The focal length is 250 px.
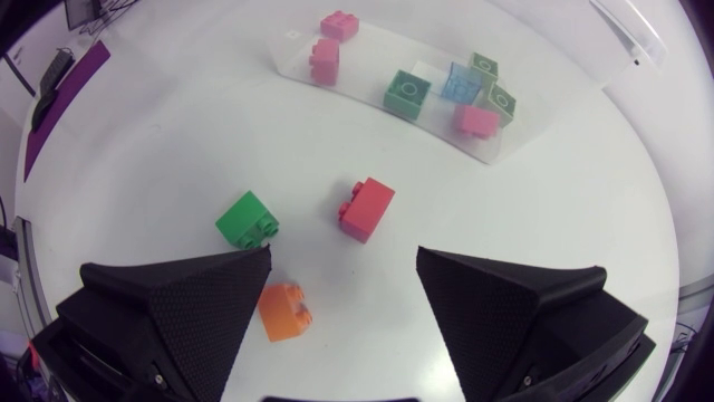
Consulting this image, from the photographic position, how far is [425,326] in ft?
0.49

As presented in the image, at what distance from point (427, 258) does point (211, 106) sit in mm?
231

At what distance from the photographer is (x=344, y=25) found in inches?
5.64

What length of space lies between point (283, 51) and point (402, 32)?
158 mm

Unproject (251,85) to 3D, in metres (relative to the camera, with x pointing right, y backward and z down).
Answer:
(-0.095, -0.225, -0.102)

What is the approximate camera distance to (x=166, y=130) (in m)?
0.21

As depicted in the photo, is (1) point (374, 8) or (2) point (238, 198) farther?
(1) point (374, 8)

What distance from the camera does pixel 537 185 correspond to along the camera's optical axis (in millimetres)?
190

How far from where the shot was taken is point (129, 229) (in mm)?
165

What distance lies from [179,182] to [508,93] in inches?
10.01

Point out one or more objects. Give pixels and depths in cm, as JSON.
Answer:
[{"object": "container", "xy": [379, 50], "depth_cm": 15.0}, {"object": "red brick", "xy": [366, 209], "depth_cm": 14.7}, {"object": "orange brick", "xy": [283, 310], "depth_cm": 12.3}, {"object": "green brick", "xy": [248, 219], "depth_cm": 14.3}]

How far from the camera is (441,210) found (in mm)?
180

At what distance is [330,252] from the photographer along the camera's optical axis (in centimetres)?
16.7

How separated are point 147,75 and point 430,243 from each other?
0.39m

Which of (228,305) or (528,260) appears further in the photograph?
(528,260)

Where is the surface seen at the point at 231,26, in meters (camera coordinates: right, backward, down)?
(-0.161, -0.275, -0.226)

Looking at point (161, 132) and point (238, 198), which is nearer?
point (238, 198)

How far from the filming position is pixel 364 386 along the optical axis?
0.13 m
